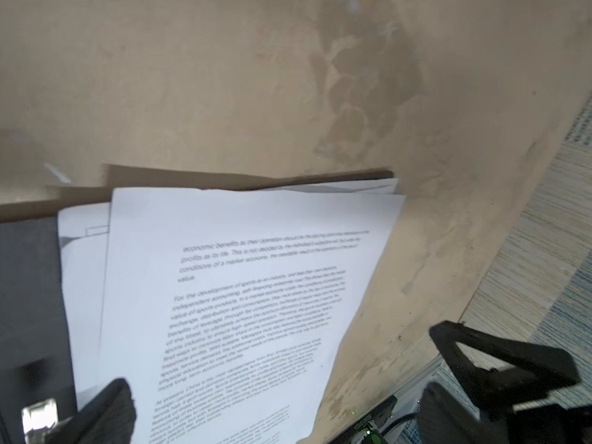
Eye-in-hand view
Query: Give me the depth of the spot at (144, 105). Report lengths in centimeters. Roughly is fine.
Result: around 11 cm
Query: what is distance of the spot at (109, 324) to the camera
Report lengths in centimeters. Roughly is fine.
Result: around 14 cm
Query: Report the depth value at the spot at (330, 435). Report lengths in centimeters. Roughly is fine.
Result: around 43 cm
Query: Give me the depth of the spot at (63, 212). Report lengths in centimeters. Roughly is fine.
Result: around 11 cm
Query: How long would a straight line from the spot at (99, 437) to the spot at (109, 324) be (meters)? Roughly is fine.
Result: around 0.08 m
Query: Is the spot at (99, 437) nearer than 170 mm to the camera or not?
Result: yes
